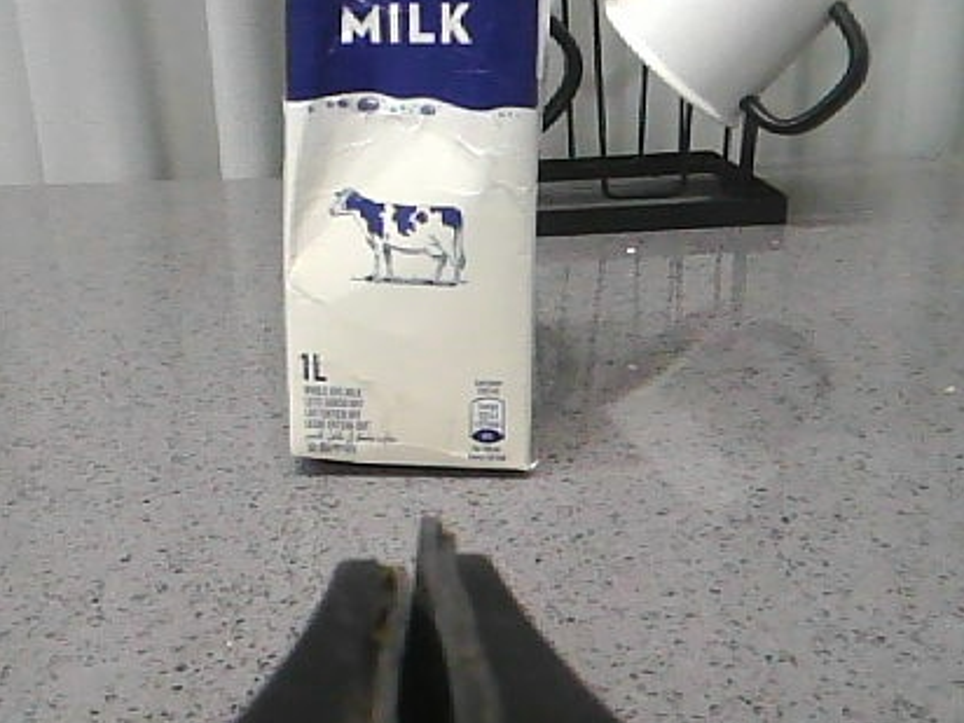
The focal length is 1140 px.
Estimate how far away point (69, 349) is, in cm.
47.7
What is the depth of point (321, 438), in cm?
34.9
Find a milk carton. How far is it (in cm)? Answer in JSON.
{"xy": [410, 167], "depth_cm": 31.6}
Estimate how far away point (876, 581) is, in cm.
28.8
